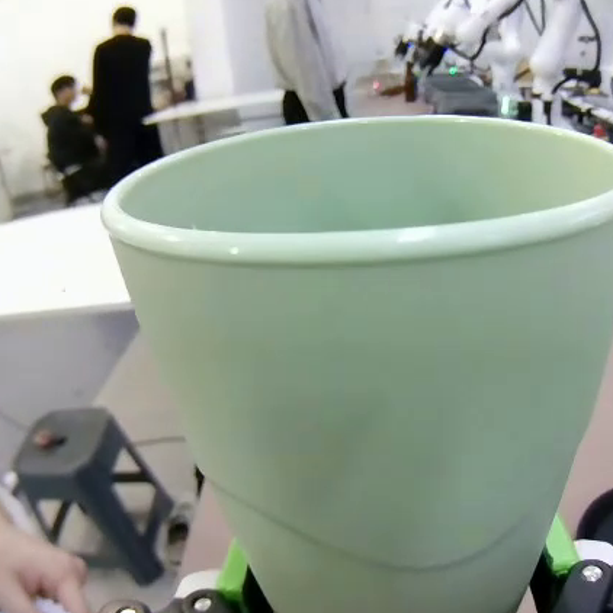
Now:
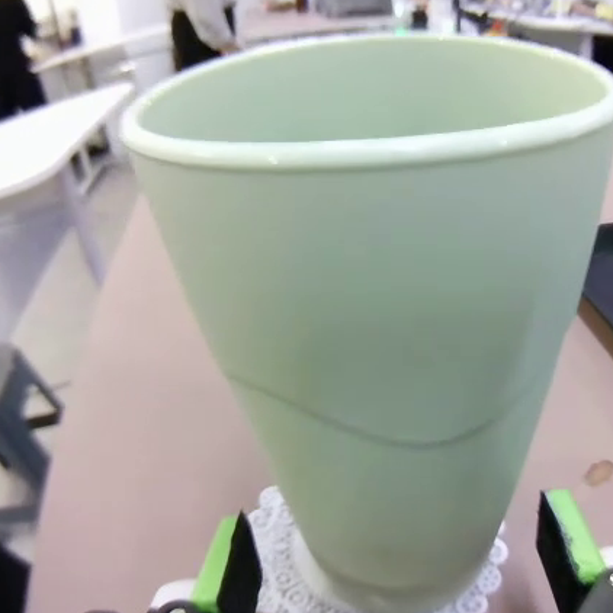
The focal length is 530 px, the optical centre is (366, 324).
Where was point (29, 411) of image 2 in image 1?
[115, 468]
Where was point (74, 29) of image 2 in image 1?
[188, 83]
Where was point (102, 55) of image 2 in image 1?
[215, 116]
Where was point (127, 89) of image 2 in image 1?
hidden
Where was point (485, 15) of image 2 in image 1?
[588, 112]
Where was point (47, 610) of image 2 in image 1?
out of view
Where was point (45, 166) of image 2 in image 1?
hidden
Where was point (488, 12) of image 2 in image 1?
[592, 109]
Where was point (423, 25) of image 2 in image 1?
[526, 122]
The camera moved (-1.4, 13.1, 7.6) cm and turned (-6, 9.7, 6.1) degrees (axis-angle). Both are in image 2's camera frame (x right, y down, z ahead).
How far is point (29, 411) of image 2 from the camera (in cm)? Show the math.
Same point in image 1: (115, 468)
Lens distortion: too large to triangulate
Depth ~ 129.1 cm
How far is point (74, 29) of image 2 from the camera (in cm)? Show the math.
Same point in image 1: (188, 83)
Lens distortion: too large to triangulate
Depth ~ 277.0 cm
